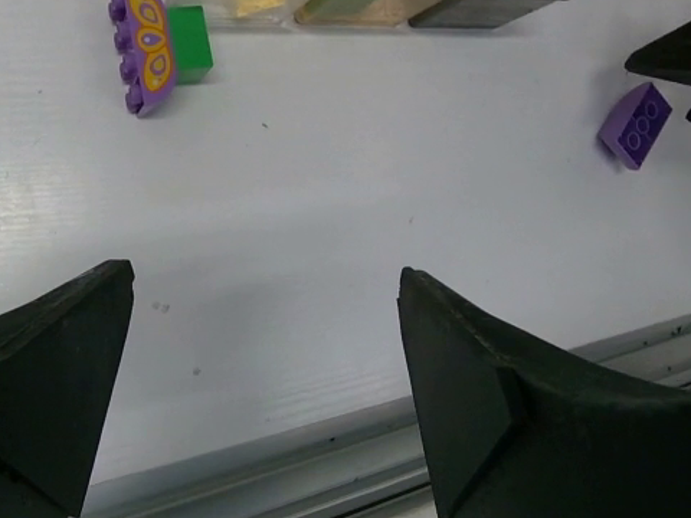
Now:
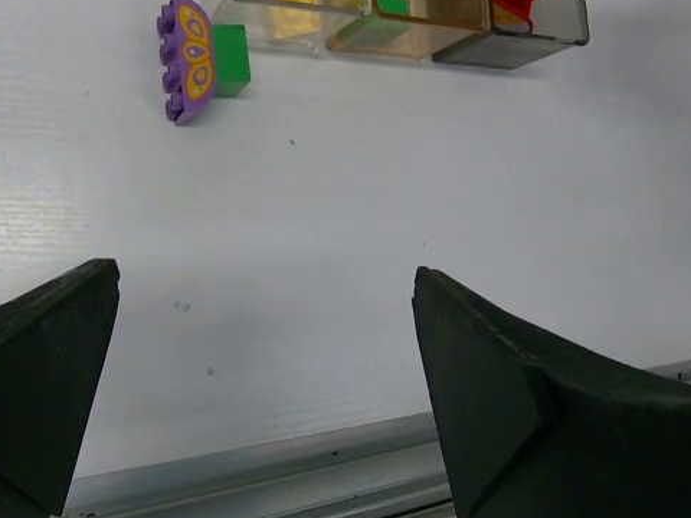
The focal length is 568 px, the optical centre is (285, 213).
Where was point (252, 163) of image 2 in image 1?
[224, 151]
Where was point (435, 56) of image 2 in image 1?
[411, 21]
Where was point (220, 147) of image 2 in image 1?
[189, 137]
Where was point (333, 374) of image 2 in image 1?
[324, 363]
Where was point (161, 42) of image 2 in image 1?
[115, 30]
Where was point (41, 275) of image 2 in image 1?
[8, 289]
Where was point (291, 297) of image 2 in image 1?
[275, 288]
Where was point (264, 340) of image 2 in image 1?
[249, 334]
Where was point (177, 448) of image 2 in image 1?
[168, 451]
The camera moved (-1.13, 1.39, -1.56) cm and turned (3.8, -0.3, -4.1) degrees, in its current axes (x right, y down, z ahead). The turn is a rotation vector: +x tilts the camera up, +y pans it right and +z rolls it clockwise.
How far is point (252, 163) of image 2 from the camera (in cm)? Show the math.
Same point in image 1: (224, 151)
Lens distortion: small
With the camera's turn undone = (224, 151) rotated by (-3.8, 0.3, 4.1) degrees = (231, 185)
Parallax in y = 185 - 163 = 22 px
Pixels from centre = 185 - 213 = -28 px
Depth = (focal length * move down - pixels from centre * move ahead) / parallax = (568 * 1.39 - (-28) * (-1.56)) / 22 = (789.52 - 43.68) / 22 = 745.84 / 22 = 33.9 cm
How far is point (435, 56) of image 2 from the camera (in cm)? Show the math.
Same point in image 1: (411, 21)
Lens distortion: small
With the camera's turn undone = (411, 21) rotated by (-3.8, 0.3, 4.1) degrees = (423, 71)
Parallax in y = 71 - 56 = 15 px
Pixels from centre = 71 - 213 = -142 px
Depth = (focal length * move down - pixels from centre * move ahead) / parallax = (568 * 1.39 - (-142) * (-1.56)) / 15 = (789.52 - 221.52) / 15 = 568 / 15 = 37.9 cm
